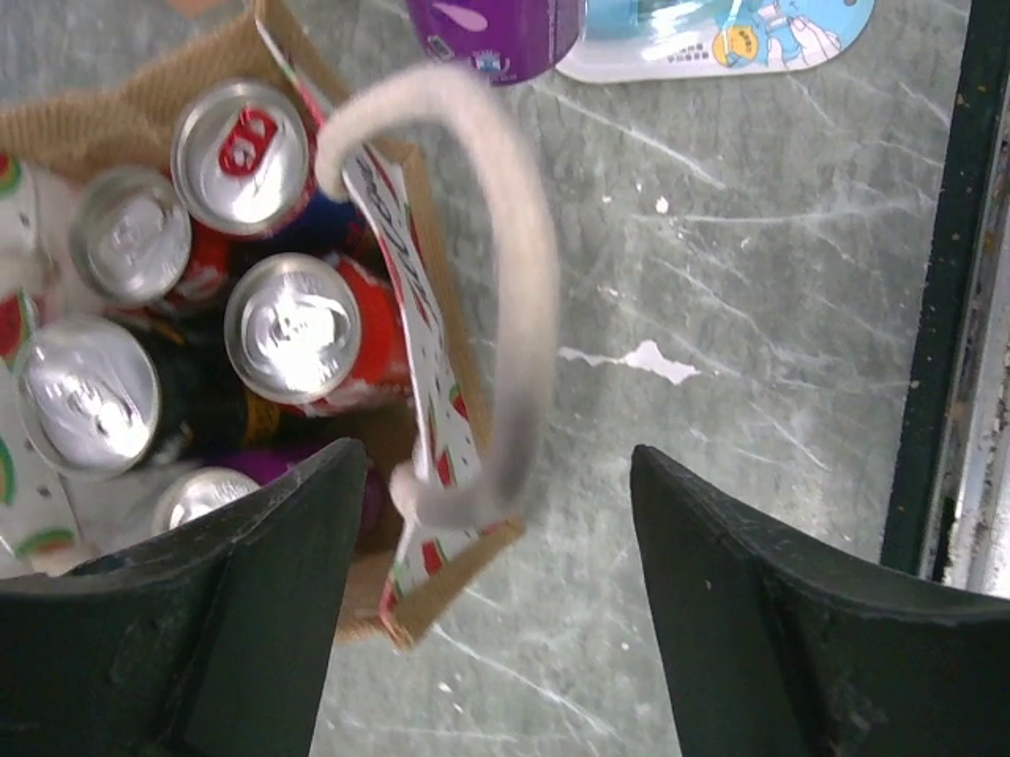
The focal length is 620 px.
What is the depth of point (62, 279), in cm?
24.2
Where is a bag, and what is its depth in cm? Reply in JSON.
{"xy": [43, 134], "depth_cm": 21.6}
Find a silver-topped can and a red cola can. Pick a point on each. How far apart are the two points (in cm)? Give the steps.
Silver-topped can: pixel (205, 489), depth ≈ 23.3 cm
Red cola can: pixel (313, 327), depth ≈ 22.7 cm
Difference across the image ≈ 7.5 cm
Depth difference = 23.3 − 22.7 = 0.6 cm
Total distance = √(difference across the image² + depth difference²) = √(7.5² + 0.6²) = 7.5 cm
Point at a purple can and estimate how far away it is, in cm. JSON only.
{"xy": [513, 40], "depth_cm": 20.4}
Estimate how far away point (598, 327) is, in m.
0.33
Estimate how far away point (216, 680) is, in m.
0.07
